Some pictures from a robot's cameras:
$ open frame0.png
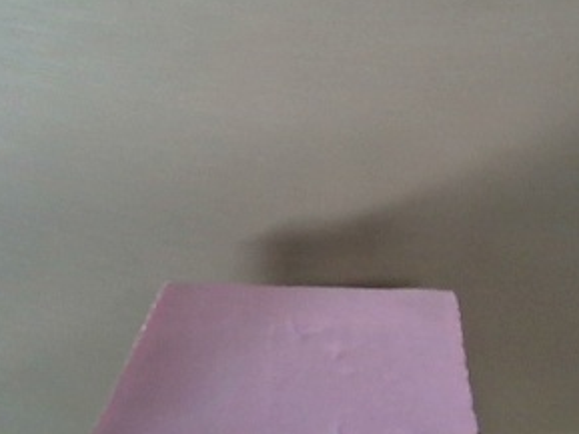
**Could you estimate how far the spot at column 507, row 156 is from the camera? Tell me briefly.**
Its depth is about 18.2 cm.

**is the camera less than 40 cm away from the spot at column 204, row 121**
yes

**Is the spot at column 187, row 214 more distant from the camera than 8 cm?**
yes

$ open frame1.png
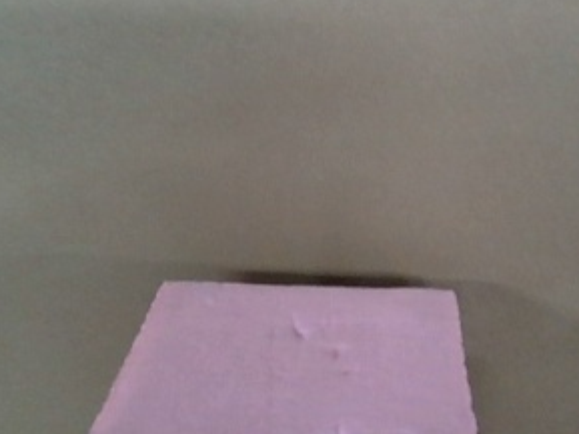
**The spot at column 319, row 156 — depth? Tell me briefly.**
17.3 cm from the camera.

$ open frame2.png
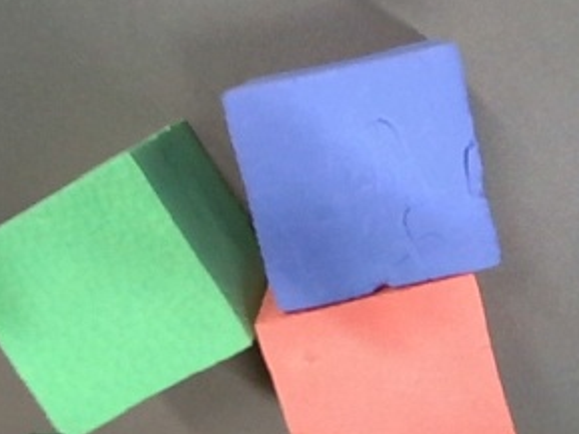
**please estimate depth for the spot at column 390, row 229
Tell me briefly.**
19.2 cm from the camera.

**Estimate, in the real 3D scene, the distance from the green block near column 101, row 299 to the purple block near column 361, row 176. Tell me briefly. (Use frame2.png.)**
approx 7.4 cm

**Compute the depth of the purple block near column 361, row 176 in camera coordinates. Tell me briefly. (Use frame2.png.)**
19.0 cm or so.

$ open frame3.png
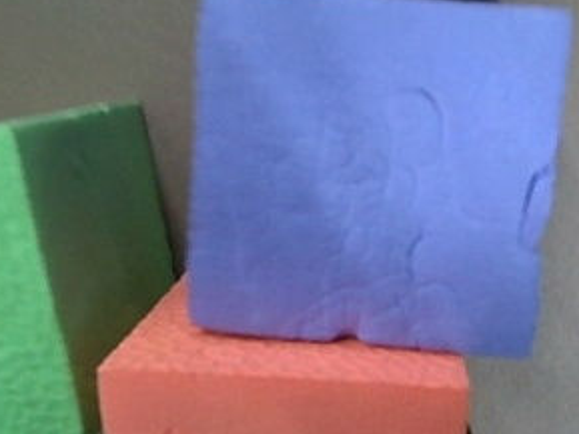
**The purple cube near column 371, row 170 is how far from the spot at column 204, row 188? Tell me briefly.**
Estimated: 2.6 cm.

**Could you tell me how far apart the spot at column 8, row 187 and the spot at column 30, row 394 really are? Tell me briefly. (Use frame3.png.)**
approx 3.6 cm

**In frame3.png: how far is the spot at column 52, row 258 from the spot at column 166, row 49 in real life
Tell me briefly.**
Somewhere around 6.9 cm.

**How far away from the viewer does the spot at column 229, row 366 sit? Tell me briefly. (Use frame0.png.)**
The spot at column 229, row 366 sits about 13.6 cm away.

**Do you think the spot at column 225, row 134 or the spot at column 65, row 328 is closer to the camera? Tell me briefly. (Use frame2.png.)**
The spot at column 65, row 328 is nearer the lens.

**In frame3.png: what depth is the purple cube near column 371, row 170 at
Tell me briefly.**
11.9 cm.

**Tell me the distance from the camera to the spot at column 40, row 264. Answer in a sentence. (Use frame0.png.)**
The camera is 20.9 cm from the spot at column 40, row 264.

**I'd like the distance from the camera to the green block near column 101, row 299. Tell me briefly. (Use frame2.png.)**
Approximately 20.4 cm.

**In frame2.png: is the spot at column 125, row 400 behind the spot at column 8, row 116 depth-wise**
no

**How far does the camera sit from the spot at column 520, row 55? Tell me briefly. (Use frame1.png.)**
It's 15.8 cm away.

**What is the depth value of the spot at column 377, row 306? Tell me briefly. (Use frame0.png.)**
15.6 cm from the camera.

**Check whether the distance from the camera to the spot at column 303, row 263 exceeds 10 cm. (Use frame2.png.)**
yes

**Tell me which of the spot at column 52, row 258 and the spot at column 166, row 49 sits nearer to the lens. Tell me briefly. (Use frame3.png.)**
The spot at column 52, row 258 sits closer.

